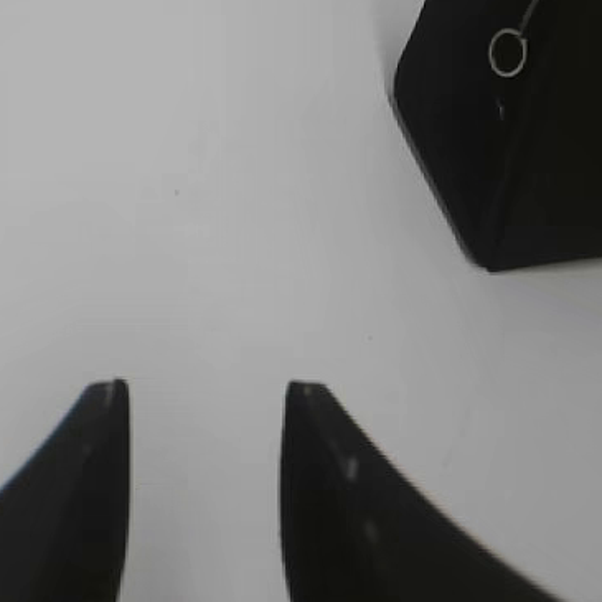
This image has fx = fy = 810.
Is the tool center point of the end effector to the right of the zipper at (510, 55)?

No.

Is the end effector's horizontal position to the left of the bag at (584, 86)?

Yes.

